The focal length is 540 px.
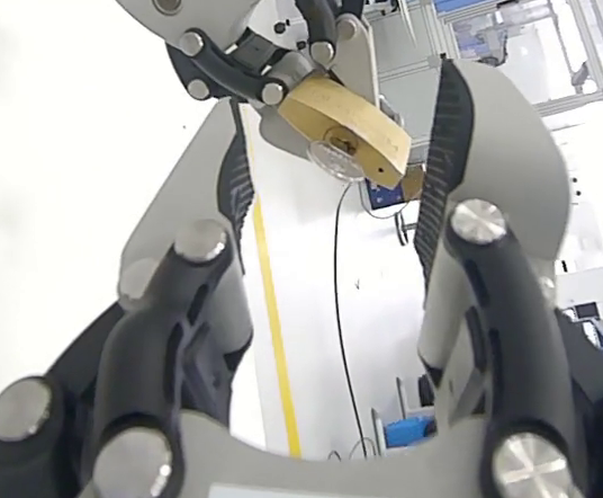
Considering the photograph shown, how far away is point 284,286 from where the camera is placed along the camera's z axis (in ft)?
8.179

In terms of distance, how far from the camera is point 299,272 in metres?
2.687

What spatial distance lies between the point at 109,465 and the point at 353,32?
15.4 centimetres

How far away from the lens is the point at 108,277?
0.400 m

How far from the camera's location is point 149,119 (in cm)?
46.2

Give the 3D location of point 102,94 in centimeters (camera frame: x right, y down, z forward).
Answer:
(-15.7, -12.0, 41.0)

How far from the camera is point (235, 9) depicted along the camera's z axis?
170 mm

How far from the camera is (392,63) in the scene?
3.339 m

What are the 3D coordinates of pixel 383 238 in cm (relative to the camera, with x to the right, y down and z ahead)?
(66.2, -9.8, 438.3)

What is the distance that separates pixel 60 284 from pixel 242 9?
0.834 feet

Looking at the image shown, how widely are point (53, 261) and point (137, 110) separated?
15.7cm

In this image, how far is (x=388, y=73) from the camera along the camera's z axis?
3356 mm

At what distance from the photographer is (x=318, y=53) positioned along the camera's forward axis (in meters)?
0.178

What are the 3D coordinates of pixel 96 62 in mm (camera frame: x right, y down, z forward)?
(-164, -145, 405)

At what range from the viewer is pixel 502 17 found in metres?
3.247
